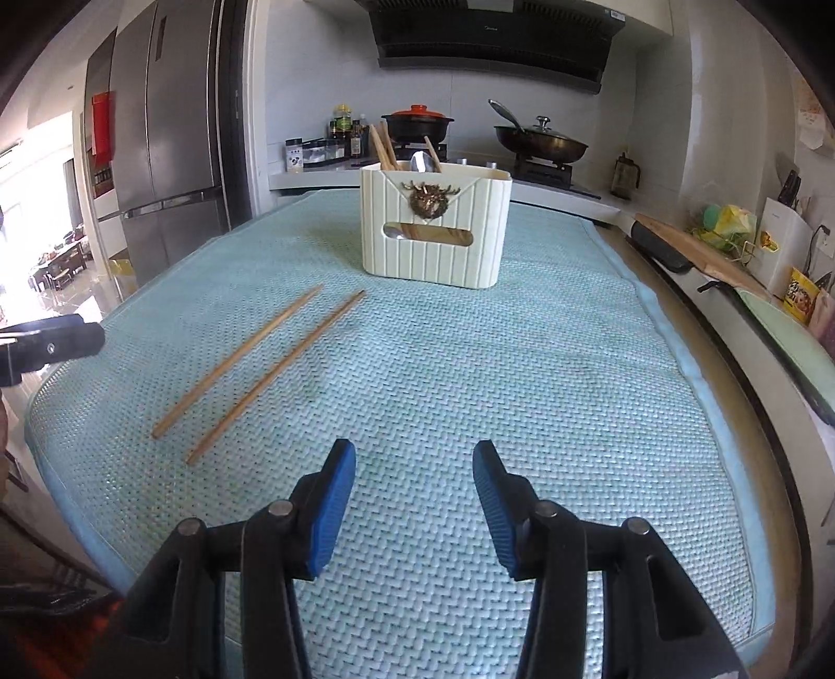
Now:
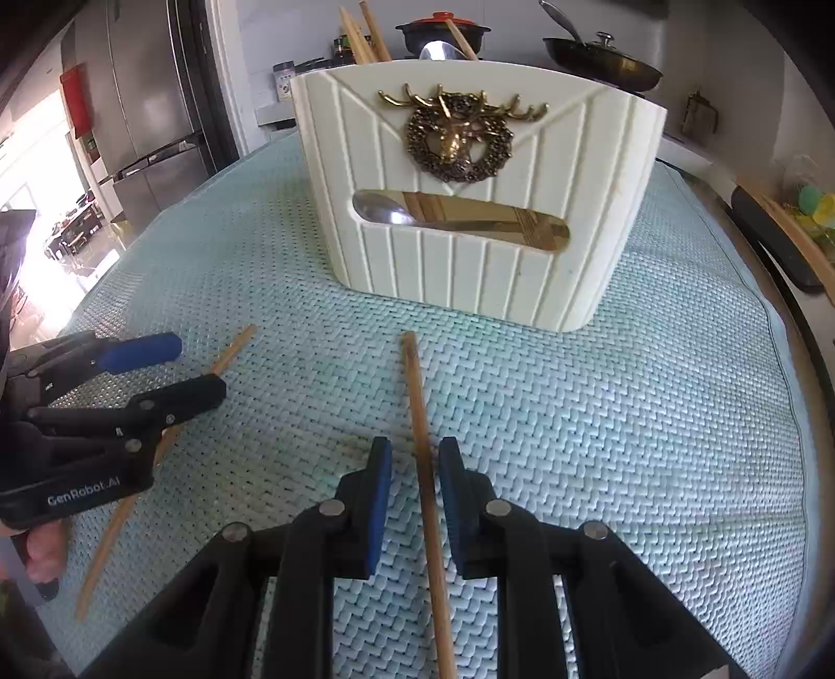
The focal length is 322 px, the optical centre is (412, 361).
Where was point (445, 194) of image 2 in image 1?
[423, 224]
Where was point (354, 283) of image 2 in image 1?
[376, 270]
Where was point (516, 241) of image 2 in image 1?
[452, 243]
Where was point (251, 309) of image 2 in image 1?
[317, 282]
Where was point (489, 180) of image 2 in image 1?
[440, 217]
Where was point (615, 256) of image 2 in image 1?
[497, 247]
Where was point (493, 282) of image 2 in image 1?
[443, 264]
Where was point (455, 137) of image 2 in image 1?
[428, 201]
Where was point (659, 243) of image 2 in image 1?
[551, 259]
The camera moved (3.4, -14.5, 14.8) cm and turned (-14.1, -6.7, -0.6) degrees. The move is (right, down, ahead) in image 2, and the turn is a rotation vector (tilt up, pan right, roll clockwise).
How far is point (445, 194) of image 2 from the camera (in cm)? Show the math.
In image 1: (423, 224)
Lens distortion: too large to triangulate
Depth ~ 11.5 cm
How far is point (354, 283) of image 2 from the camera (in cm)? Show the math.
In image 1: (376, 270)
Lens distortion: small
Without the rotation = (376, 270) rotated by (14.1, 6.7, 0.6) degrees = (414, 177)
Disparity in y = 177 - 283 = -106 px
Pixels from centre = 177 - 361 = -184 px
Depth = (focal length * move down - pixels from centre * move ahead) / disparity = (322 * (-14.5) - (-184) * 14.8) / (-106) = (-4669 - (-2723.2)) / (-106) = -1945.8 / (-106) = 18.4 cm
